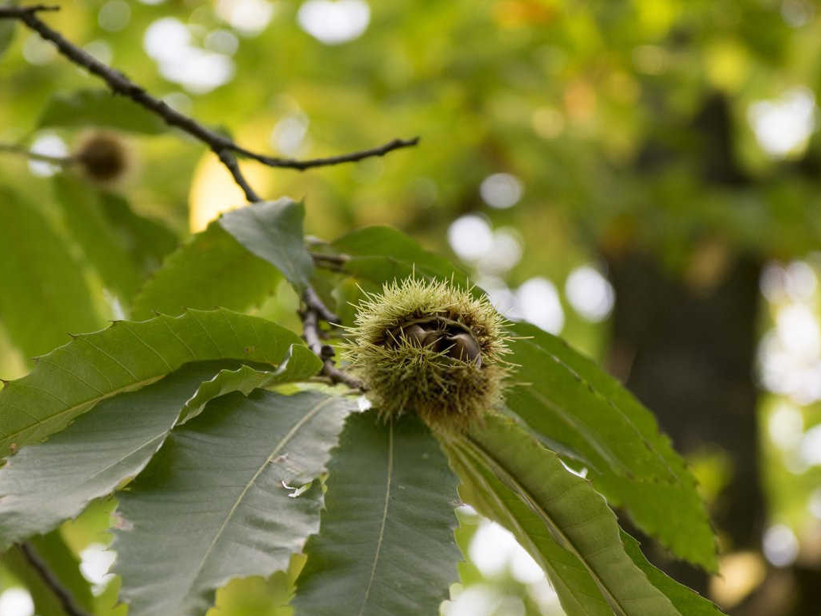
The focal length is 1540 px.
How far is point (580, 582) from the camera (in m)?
0.558
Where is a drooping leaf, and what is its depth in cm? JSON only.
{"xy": [624, 595], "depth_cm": 54.1}
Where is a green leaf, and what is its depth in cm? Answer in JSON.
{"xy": [99, 382], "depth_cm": 55.1}
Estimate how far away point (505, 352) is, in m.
0.645
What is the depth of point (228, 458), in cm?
53.1
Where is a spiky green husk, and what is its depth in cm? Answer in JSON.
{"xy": [423, 356], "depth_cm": 60.9}
